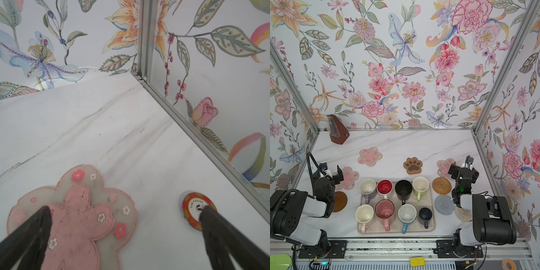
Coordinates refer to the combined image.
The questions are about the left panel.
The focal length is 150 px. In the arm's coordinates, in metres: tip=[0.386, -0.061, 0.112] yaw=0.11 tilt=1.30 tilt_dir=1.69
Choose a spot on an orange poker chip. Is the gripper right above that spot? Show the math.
Orange poker chip: pixel (193, 208)
Where the gripper would land: (125, 252)
Gap right in the picture ≈ 0.083 m
Gap up in the picture ≈ 0.037 m
Picture right, in the arm's axes = (cos(yaw), sin(yaw)) = (cos(0.11), sin(0.11)) = (0.994, 0.110)
Picture up, in the arm's axes = (-sin(yaw), cos(yaw)) = (-0.110, 0.994)
Move = gap right * picture right + gap up * picture up = 0.083 * (0.994, 0.110) + 0.037 * (-0.110, 0.994) = (0.078, 0.046) m
New position = tip + move = (0.386, -0.061) + (0.078, 0.046) = (0.464, -0.015) m
Distance to move = sqrt(0.078^2 + 0.046^2) = 0.091 m
Lined up (within 0.02 m)? 0.091 >= 0.02, so no
